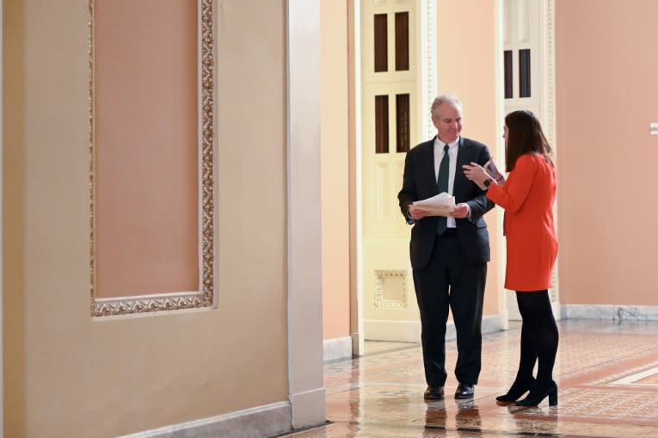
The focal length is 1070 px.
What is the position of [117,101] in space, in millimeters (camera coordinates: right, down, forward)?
(-714, -397, 3610)

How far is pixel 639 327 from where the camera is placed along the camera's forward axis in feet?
33.1

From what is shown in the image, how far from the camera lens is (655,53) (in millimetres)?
11023

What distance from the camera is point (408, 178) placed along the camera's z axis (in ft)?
17.7

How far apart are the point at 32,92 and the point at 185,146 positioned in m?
0.77

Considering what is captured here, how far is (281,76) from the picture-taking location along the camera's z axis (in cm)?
441

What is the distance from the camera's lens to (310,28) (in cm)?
460

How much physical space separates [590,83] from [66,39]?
875 cm

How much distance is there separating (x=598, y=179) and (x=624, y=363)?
15.2ft

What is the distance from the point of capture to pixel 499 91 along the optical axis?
988 cm

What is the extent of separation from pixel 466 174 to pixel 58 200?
88.4 inches

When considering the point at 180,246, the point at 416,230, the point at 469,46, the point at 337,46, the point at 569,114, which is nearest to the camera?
the point at 180,246

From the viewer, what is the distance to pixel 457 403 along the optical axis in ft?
16.9

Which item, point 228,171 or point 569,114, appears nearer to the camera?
point 228,171

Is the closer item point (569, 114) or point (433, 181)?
point (433, 181)

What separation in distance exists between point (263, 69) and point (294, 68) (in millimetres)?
204

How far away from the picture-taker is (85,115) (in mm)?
3450

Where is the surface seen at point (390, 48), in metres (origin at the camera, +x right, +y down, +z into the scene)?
(0.49, -1.36, 8.54)

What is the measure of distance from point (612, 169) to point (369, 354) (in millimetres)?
4746

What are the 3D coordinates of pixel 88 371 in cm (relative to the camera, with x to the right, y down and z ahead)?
(-77, 49, 343)

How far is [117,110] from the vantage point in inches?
142

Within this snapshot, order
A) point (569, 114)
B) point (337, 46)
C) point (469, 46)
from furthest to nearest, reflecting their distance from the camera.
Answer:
1. point (569, 114)
2. point (469, 46)
3. point (337, 46)

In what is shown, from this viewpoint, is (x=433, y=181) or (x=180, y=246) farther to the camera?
(x=433, y=181)
